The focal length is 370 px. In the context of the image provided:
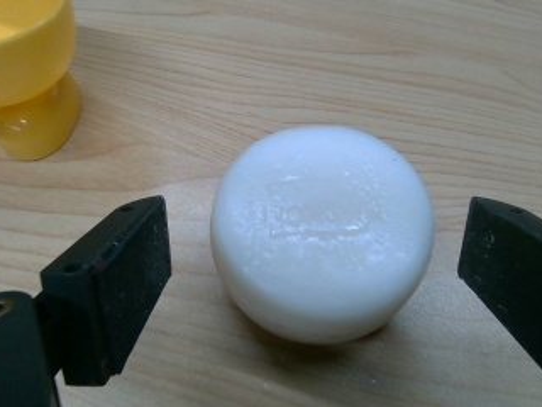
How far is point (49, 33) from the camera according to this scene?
0.390 feet

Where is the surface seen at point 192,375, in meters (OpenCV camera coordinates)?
(-0.025, 0.054, 0.116)

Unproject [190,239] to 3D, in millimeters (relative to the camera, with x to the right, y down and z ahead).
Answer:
(-30, 14, 138)

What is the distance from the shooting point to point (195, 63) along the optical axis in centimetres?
18.6

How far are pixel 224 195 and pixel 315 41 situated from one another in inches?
4.99

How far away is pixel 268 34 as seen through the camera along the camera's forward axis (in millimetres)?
196

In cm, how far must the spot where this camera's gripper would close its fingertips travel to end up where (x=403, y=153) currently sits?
6.9

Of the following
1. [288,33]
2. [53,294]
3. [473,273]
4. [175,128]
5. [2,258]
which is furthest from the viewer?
[288,33]

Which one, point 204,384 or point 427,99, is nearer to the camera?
point 204,384

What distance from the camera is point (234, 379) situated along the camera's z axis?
11.5 cm

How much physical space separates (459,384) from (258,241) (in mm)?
79

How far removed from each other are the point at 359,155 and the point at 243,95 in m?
0.09

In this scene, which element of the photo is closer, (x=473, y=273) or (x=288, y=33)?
(x=473, y=273)

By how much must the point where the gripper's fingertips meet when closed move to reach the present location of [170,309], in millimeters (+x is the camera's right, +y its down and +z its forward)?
(-47, 30, 14)

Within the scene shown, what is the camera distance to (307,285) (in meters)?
0.09

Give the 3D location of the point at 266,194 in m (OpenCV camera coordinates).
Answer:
(-0.001, -0.003, 0.103)

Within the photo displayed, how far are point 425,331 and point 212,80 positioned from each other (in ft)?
0.47

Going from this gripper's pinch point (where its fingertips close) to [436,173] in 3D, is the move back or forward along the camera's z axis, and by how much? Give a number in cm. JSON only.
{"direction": "forward", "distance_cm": 3.9}

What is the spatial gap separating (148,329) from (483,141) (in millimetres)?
155

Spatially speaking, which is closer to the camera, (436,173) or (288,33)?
(436,173)

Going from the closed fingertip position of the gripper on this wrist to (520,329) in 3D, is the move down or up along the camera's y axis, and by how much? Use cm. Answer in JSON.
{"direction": "down", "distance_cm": 1.9}

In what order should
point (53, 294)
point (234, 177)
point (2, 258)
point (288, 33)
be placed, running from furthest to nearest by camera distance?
point (288, 33), point (2, 258), point (234, 177), point (53, 294)

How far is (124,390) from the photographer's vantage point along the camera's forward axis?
0.12 meters

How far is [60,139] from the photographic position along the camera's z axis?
158 millimetres

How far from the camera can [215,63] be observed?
186mm

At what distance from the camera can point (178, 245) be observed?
13.7 cm

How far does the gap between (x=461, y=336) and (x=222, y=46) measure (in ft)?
0.56
